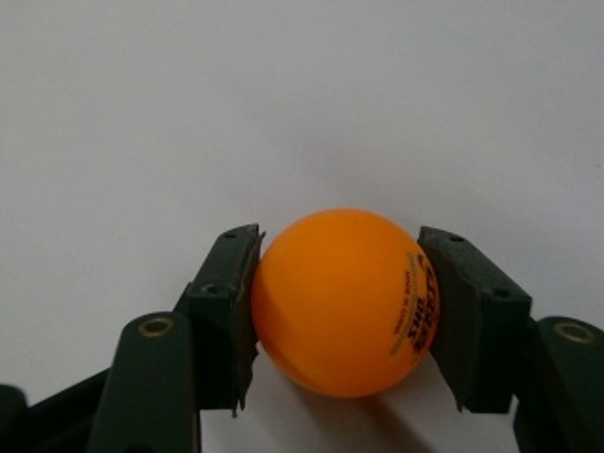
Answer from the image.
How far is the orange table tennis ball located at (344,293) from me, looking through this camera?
6.9 centimeters.
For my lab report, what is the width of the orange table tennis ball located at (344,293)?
3.4 centimeters.
